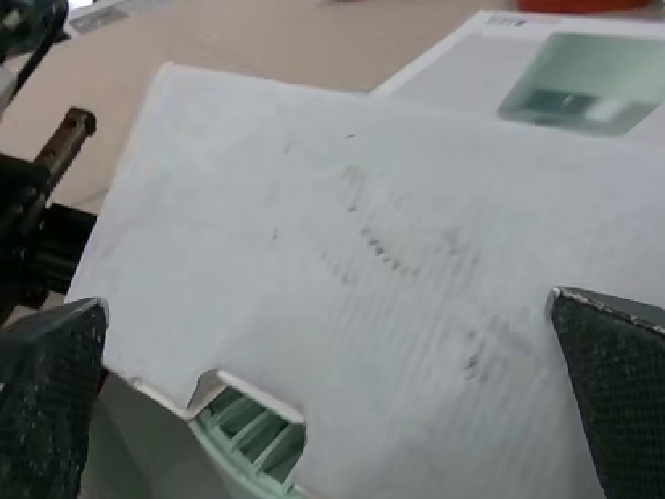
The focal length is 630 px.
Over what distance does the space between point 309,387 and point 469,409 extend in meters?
0.03

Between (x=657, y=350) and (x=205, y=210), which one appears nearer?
(x=657, y=350)

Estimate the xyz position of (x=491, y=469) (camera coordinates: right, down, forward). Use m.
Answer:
(0.024, 0.034, 0.099)

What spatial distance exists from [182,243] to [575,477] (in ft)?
0.31

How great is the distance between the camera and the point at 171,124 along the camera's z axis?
0.545ft

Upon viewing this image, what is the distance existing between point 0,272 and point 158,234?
11.2cm

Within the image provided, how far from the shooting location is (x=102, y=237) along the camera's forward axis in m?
0.17

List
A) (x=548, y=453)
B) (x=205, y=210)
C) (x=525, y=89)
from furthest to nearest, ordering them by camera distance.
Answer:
(x=525, y=89) > (x=205, y=210) > (x=548, y=453)

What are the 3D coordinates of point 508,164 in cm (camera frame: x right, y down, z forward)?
(3.2, -1.6, 12.2)

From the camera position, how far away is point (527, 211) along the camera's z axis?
0.12m

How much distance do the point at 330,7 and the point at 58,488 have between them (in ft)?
2.02

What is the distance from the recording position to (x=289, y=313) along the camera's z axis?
128 millimetres

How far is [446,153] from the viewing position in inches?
5.04

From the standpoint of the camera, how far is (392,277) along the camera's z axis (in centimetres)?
12.1

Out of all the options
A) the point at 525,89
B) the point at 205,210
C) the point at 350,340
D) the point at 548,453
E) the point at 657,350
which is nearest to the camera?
the point at 657,350

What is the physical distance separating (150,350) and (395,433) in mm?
61

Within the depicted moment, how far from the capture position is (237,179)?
0.489 feet

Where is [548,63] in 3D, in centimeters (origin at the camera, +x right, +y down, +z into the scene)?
(7.7, -6.7, 23.4)

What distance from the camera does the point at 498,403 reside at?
0.336 feet

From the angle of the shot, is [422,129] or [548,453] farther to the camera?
[422,129]

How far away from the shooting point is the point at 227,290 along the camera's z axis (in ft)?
0.45

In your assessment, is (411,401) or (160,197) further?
(160,197)

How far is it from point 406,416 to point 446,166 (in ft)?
0.16
